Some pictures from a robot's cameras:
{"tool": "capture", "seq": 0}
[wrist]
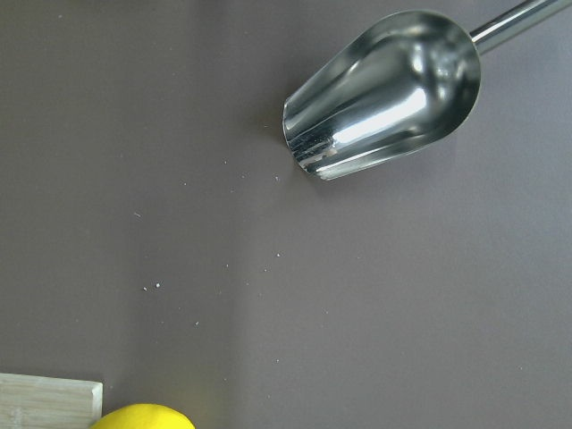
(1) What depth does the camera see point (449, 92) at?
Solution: Around 307 mm.
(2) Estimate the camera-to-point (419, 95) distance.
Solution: Around 312 mm.
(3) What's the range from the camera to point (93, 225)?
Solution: Around 344 mm.
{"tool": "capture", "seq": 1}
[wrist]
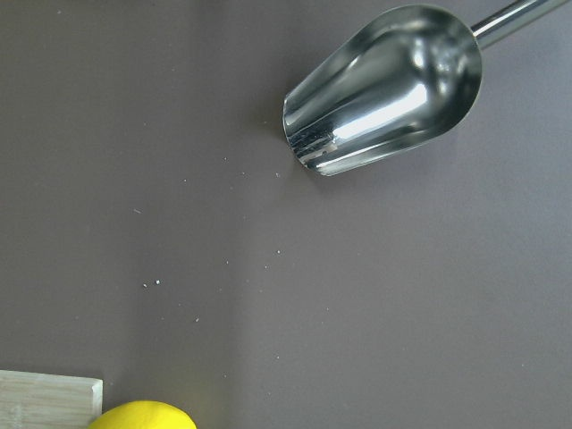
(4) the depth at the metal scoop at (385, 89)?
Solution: Around 312 mm.
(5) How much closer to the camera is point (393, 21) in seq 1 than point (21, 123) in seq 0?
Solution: 45 mm.
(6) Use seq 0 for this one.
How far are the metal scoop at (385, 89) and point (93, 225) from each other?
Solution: Around 260 mm.
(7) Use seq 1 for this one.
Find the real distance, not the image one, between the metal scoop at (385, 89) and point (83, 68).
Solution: Around 245 mm.
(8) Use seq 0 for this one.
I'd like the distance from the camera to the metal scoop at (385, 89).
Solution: Around 314 mm.
